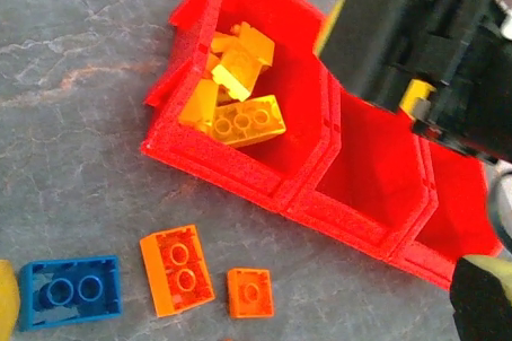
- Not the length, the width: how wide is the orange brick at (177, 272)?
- 3.7 cm
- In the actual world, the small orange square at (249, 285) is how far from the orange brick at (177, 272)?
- 6.6 cm
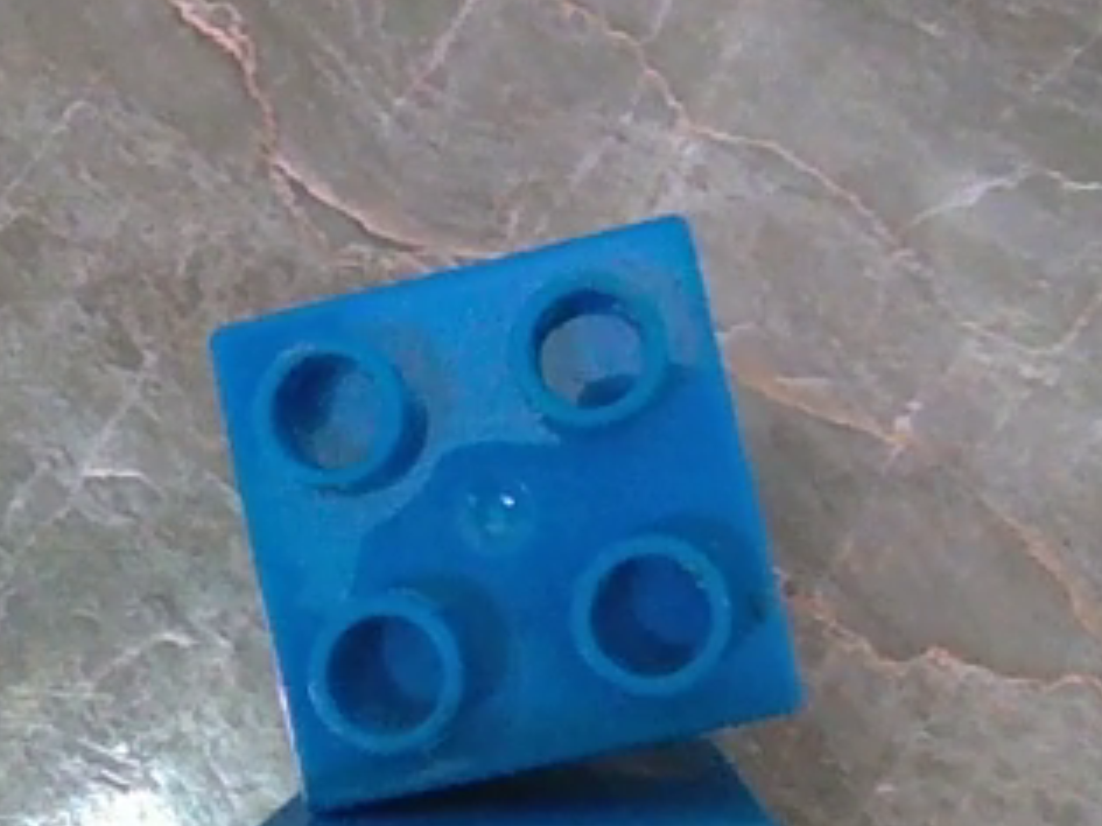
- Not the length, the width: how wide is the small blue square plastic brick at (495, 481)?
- 3.1 cm
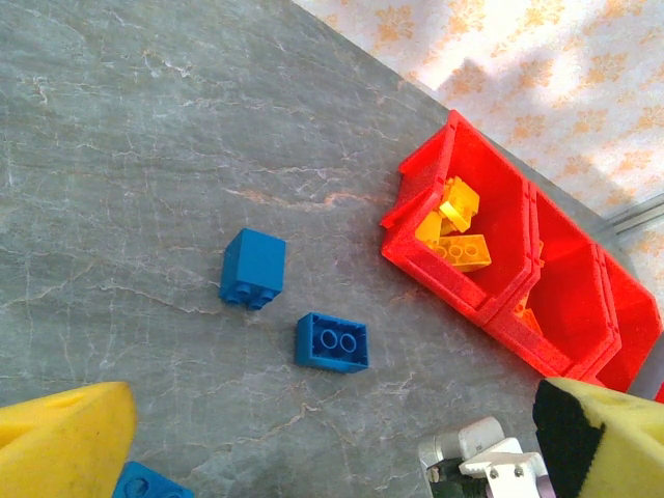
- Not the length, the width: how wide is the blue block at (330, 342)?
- 3.5 cm
